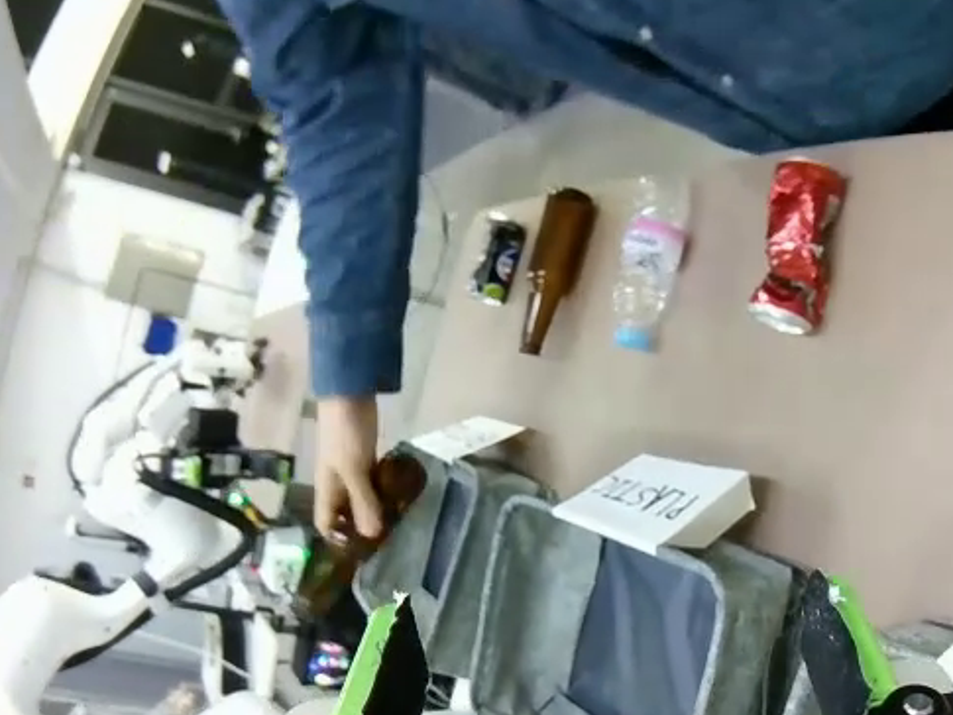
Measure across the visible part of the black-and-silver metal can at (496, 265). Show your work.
Physical size ≈ 11.6 cm
Endpoints: (485, 303), (510, 220)
Size in the image = sqrt((510 - 485)^2 + (303 - 220)^2) = 87 px
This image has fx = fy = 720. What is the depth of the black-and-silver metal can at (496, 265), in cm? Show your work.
Distance from the camera = focal length * physical size / size in the image = 720 * 11.6 / 87 = 96.0 cm
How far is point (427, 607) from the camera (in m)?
0.90
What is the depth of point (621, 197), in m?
0.76
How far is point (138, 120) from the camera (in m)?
3.89
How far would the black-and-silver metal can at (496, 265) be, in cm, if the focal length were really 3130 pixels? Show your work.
Distance from the camera = focal length * physical size / size in the image = 3130 * 11.6 / 87 = 417.3 cm
